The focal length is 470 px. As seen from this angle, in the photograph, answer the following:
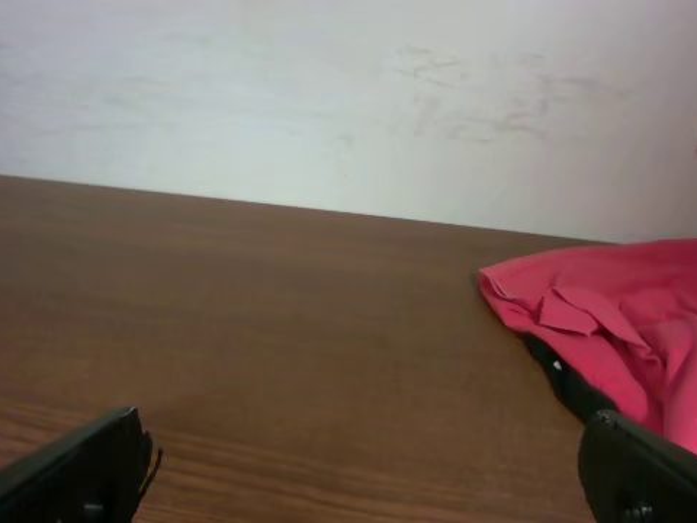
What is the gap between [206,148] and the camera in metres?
0.62

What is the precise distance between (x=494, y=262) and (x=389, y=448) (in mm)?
296

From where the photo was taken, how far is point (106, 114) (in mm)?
618

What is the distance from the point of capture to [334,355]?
0.38m

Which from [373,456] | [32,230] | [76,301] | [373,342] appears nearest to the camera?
[373,456]

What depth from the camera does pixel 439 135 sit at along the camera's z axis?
0.57 meters

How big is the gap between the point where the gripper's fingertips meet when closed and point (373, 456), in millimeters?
221

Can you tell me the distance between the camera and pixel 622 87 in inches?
20.18

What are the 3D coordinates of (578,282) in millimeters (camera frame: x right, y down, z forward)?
(235, 21, 472)

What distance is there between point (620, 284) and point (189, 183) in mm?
539

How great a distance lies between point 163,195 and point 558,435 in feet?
1.83

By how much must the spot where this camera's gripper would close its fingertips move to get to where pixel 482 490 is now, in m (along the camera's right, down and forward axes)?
(0.078, 0.102, 0.183)

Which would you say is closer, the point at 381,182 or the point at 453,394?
the point at 453,394

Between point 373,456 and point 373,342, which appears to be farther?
point 373,342

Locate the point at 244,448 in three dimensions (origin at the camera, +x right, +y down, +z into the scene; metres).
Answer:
(-0.065, 0.117, 0.298)

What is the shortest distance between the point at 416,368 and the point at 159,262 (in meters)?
0.29

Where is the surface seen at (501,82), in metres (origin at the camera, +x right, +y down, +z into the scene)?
(0.175, -0.204, 0.529)

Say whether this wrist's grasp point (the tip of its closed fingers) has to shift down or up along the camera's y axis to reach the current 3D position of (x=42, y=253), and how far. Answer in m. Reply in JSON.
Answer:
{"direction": "up", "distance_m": 0.043}

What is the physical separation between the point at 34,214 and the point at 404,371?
1.623 ft

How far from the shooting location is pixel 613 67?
0.51m

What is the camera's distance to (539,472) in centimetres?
29.1

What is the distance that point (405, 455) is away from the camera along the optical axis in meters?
0.30

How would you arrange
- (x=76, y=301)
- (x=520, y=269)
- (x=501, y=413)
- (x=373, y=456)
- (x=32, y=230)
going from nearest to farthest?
(x=373, y=456), (x=501, y=413), (x=76, y=301), (x=520, y=269), (x=32, y=230)

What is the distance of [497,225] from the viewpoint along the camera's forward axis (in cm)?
61.2

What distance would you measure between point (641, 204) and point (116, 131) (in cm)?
67.9

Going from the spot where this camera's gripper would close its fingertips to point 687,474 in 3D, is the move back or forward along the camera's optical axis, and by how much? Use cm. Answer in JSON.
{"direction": "back", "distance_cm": 3.0}

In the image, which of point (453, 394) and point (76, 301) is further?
point (76, 301)
